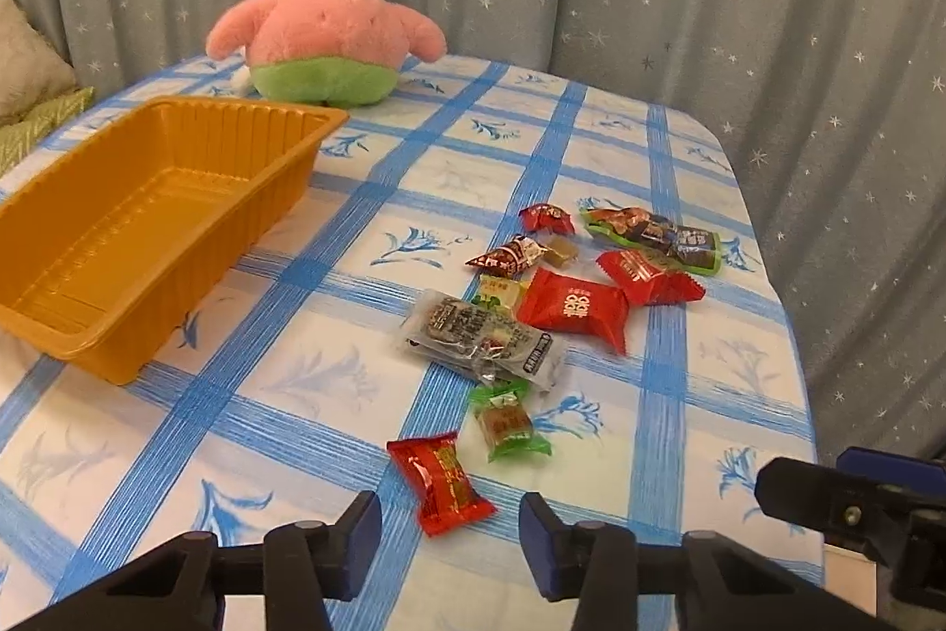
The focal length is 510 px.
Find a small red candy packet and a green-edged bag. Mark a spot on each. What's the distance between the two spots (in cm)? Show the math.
Small red candy packet: pixel (442, 482), depth ≈ 20.8 cm
Green-edged bag: pixel (658, 231), depth ≈ 34.3 cm
Difference across the image ≈ 21.7 cm
Depth difference = 34.3 - 20.8 = 13.5 cm
Straight-line distance = √(difference across the image² + depth difference²) = √(21.7² + 13.5²) = 25.6 cm
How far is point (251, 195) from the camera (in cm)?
25.5
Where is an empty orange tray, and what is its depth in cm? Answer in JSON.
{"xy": [125, 246], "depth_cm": 31.4}
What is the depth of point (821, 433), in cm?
103.1
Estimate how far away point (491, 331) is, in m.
0.261
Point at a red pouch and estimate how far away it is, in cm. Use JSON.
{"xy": [575, 305], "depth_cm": 28.0}
